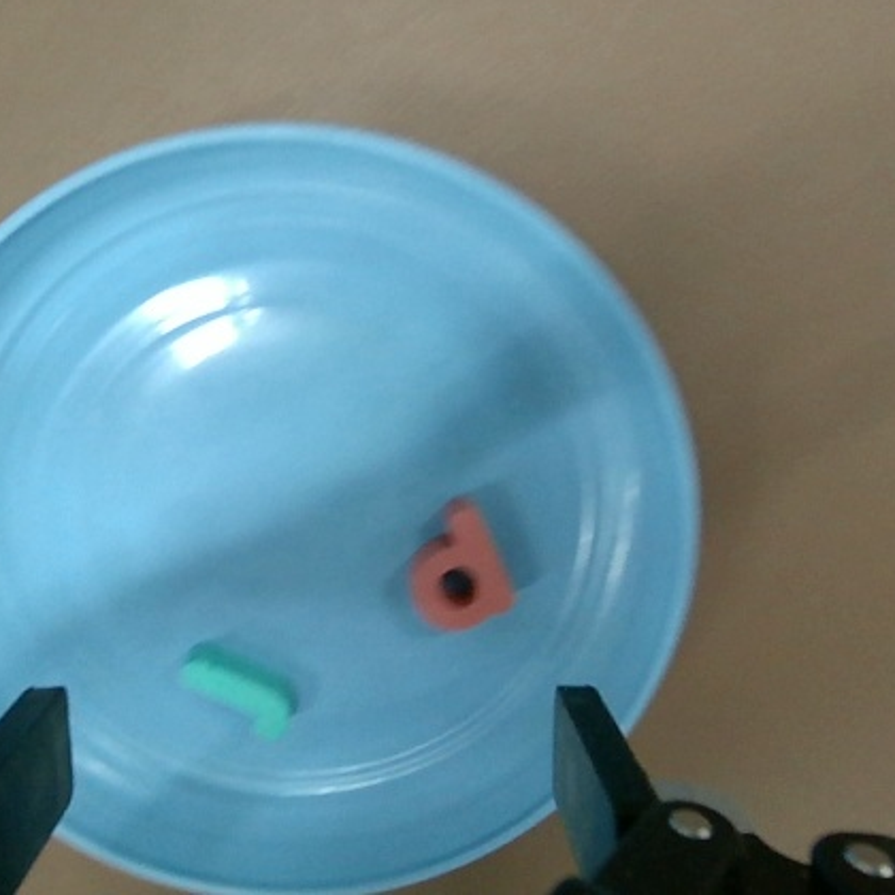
For alignment with the red letter at pixel x=461, y=578, how should the TCP move across and up or down in its own frame? Answer: 3.5 centimetres to the right; 0.8 centimetres up
What's the lateral misalignment of the teal hook letter at pixel x=243, y=682 relative to the jaws? Answer: 2.3 centimetres to the left
Looking down the gripper's axis, how far ahead of the tips is the red letter at pixel x=461, y=578? Answer: 5.5 centimetres
How far forward along the approach axis does the teal hook letter at pixel x=243, y=682 sit relative to the gripper's fingertips? Answer: 5.5 centimetres
